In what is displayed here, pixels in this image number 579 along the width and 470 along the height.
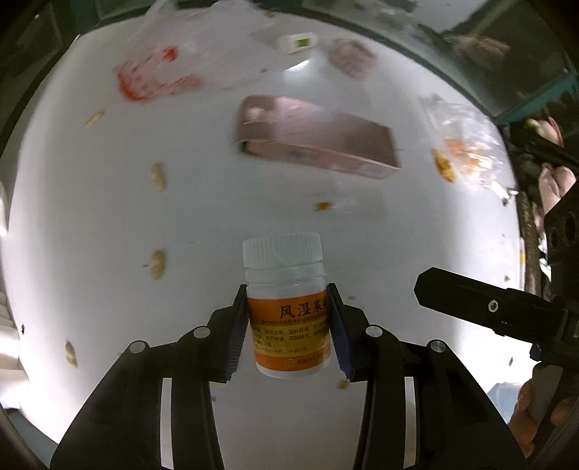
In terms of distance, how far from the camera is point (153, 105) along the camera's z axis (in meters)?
0.184

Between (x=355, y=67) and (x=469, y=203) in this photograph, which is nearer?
(x=355, y=67)

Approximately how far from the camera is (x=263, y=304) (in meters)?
0.095

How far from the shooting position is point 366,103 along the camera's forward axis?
25.8cm

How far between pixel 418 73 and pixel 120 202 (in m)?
0.595

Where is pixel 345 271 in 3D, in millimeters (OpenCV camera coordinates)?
(54, 34, 200)

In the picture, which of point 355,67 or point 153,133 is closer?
point 153,133

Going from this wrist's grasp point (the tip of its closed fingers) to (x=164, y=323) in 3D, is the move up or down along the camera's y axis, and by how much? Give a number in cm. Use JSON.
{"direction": "down", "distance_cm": 3.8}

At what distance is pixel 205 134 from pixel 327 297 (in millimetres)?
184

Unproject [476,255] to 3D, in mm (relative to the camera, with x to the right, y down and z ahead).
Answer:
(307, 34, 265)

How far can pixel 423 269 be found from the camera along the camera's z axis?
8.89 inches

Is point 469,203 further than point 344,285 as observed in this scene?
Yes

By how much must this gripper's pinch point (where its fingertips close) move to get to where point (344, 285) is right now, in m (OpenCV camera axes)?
(0.053, 0.012, 0.067)

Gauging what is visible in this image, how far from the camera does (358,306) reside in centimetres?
19.7

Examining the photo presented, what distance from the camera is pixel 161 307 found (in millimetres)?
155

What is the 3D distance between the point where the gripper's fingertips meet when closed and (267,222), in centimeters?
7.8

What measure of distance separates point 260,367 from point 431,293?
0.379 ft

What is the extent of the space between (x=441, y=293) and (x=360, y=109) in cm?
24.4

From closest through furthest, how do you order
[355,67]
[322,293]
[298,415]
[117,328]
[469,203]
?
[322,293] < [117,328] < [298,415] < [355,67] < [469,203]

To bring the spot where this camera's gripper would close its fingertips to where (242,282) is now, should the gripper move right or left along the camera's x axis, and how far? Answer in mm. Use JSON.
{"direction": "left", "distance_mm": 36}

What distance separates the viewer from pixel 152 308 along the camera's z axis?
15.3 cm

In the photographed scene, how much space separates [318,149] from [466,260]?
0.276 metres

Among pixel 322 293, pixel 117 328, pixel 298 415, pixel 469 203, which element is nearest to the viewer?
pixel 322 293

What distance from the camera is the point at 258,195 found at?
0.194 metres

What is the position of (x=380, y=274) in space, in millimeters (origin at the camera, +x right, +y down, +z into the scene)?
(93, 40, 208)

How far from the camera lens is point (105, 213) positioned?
15.5cm

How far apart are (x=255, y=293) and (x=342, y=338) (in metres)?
0.043
